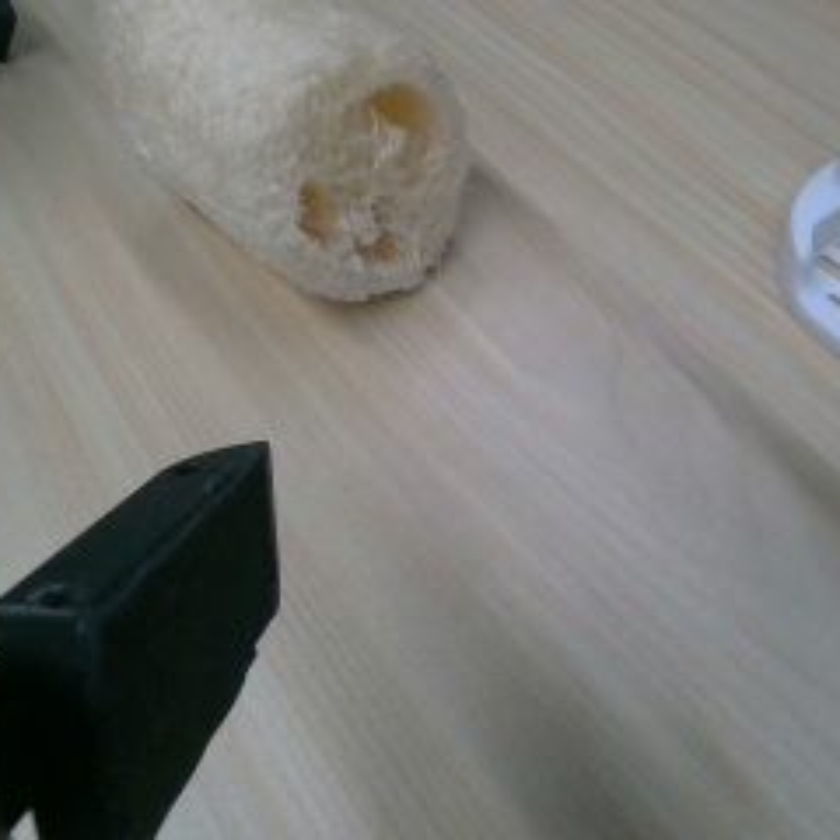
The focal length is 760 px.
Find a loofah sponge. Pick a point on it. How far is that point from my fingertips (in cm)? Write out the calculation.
Where the fingertips would meet: pixel (584, 464), depth ≈ 11.2 cm
Loofah sponge: pixel (292, 113), depth ≈ 15.4 cm
Forward = object depth − fingertip depth = 15.4 − 11.2 = 4.2 cm
Right of the fingertips ≈ -5.6 cm
Down from the fingertips ≈ -6.9 cm
Total distance = √(forward² + right² + down²) = √(4.2² + (-5.6)² + (-6.9)²) = 9.8 cm
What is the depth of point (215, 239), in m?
0.215
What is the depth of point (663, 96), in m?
0.244
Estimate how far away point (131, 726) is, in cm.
6.1
